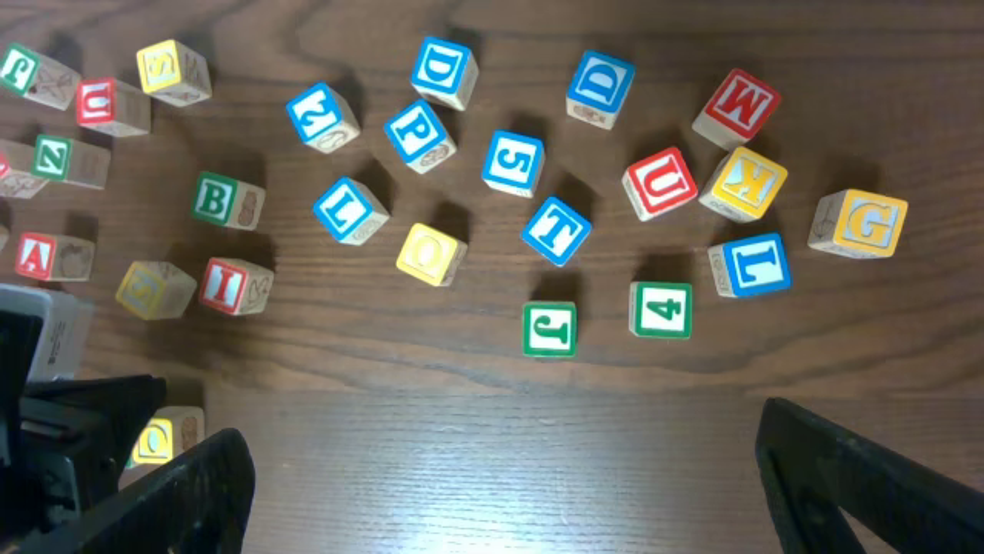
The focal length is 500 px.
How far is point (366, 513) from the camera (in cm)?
33.3
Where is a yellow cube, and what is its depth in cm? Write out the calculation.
Position in the image: (749, 176)
Edges: (716, 169), (770, 202)
Apparent span = √((770 - 716)² + (202 - 169)²) = 63 px
Physical span ≈ 3.4 cm
Depth = focal length · physical span / apparent span = 500 · 3.4 / 63 = 27.0 cm
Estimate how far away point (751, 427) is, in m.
0.296
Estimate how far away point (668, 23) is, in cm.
30.7
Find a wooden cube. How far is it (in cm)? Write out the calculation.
Position in the image: (237, 283)
Edges: (227, 313), (244, 262)
Apparent span = √((244 - 227)² + (313 - 262)²) = 54 px
Physical span ≈ 3.5 cm
Depth = focal length · physical span / apparent span = 500 · 3.5 / 54 = 32.4 cm
